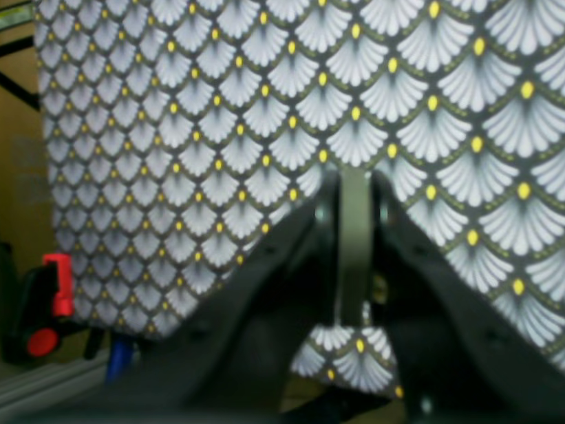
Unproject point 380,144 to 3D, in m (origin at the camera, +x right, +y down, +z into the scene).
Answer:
(0.048, -0.033, 0.176)

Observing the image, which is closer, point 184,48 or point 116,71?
point 184,48

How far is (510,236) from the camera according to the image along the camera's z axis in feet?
0.463

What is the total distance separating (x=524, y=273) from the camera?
0.139 m

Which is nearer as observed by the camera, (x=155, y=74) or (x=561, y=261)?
(x=561, y=261)

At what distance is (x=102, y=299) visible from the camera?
1.121 ft

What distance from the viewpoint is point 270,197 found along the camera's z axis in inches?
8.70

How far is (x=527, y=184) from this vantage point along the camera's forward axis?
136 mm

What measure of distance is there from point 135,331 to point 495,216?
280 millimetres

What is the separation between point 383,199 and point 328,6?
0.134 metres

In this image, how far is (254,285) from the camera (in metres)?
0.078

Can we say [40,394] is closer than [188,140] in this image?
No

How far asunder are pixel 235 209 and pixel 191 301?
78mm

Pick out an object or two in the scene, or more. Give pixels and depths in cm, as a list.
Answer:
- aluminium rail (3, 392): 56.3 cm
- red-handled clamp (56, 297): 36.8 cm

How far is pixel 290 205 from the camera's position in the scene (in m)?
0.212

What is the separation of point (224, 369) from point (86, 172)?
32.5 centimetres

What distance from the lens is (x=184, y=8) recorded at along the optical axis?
0.253m

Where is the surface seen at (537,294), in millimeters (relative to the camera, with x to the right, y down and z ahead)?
(103, 34, 136)
